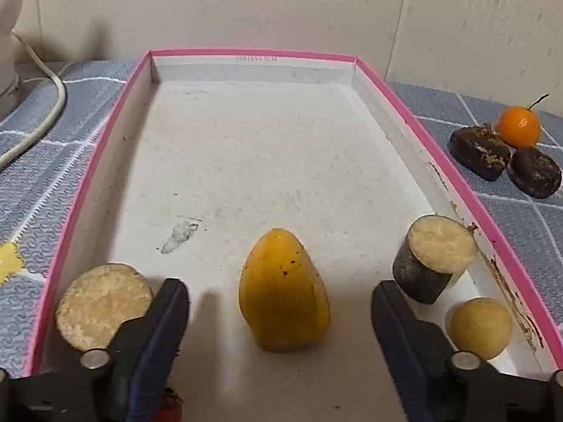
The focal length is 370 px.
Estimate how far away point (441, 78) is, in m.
0.366
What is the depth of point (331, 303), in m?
0.149
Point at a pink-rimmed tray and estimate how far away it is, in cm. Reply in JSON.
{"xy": [219, 146], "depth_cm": 23.2}
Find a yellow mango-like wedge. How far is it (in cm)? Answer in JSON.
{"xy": [283, 300], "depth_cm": 12.1}
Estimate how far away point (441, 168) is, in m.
0.197
